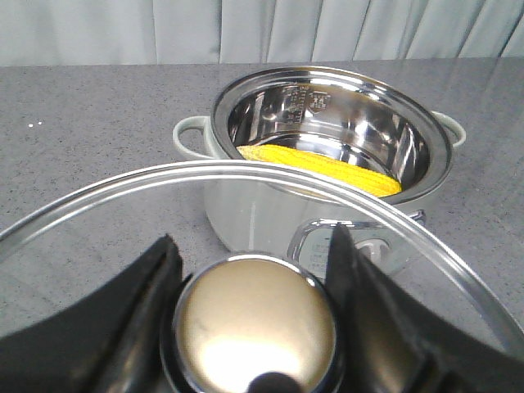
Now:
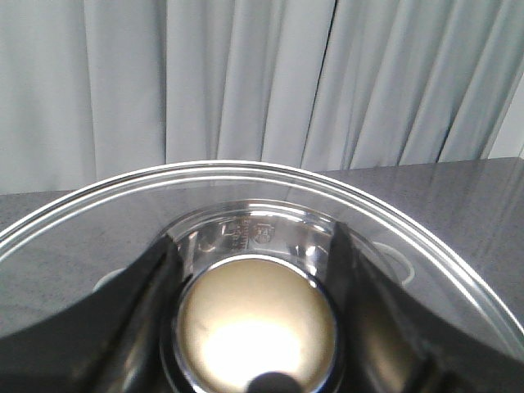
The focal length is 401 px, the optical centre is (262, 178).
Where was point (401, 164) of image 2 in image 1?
[461, 56]
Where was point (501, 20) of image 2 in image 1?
out of view
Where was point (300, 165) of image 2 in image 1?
[354, 52]
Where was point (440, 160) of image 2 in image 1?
[503, 55]
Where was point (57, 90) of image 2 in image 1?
out of view
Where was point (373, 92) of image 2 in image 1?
out of view
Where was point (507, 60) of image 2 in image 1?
out of view
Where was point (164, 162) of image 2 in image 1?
[219, 41]
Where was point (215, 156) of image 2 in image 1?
[269, 38]
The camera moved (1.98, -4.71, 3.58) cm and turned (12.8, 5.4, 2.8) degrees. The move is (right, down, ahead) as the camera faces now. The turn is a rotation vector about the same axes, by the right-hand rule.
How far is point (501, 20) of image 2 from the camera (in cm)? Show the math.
Same point in image 1: out of view, so can't triangulate
Estimated depth: about 84.5 cm
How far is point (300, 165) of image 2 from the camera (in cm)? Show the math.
Same point in image 1: (354, 52)
Lens distortion: small
Without the rotation = (354, 52) rotated by (-12.8, -5.4, -2.8) degrees = (308, 144)
Disparity in y = 144 - 165 = -21 px
Pixels from centre = 144 - 178 = -34 px
Depth = (focal length * move down - pixels from centre * move ahead) / disparity = (401 * (-4.71) - (-34) * 3.58) / (-21) = (-1888.71 - (-121.72)) / (-21) = -1766.99 / (-21) = 84.1 cm
